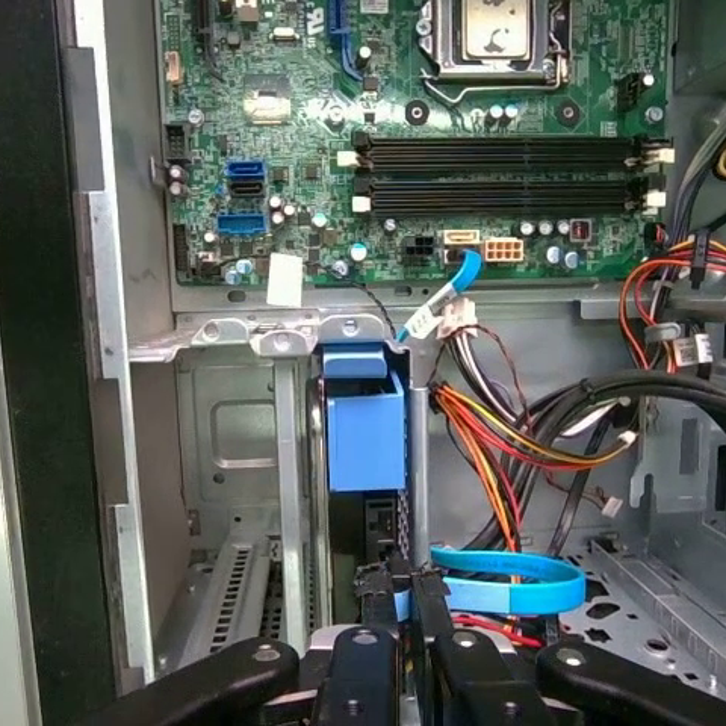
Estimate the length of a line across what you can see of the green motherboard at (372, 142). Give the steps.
Actual span ≈ 23.8 cm
Endpoints: (165, 142), (664, 142)
Apparent span = 664 - 165 = 499 px
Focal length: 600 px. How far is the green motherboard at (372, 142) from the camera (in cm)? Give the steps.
Depth = focal length × actual span / apparent span = 600 × 23.8 / 499 = 28.6 cm
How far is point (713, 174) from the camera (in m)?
0.312
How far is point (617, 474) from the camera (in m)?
0.333
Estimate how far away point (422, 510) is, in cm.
17.7
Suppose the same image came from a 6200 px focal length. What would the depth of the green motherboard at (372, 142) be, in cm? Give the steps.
Depth = focal length × actual span / apparent span = 6200 × 23.8 / 499 = 295.7 cm
